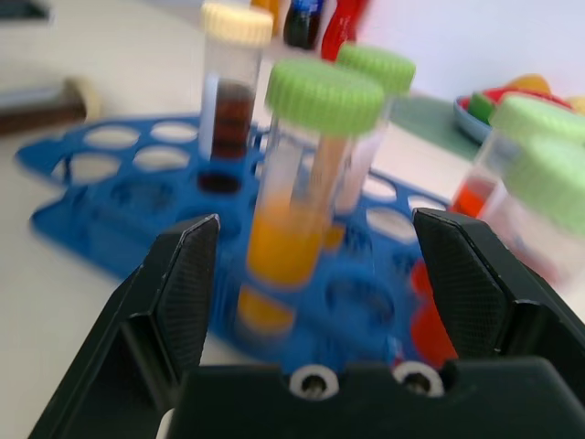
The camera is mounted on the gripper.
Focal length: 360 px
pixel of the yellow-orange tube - 298,191
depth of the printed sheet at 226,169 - No printed sheet in view.
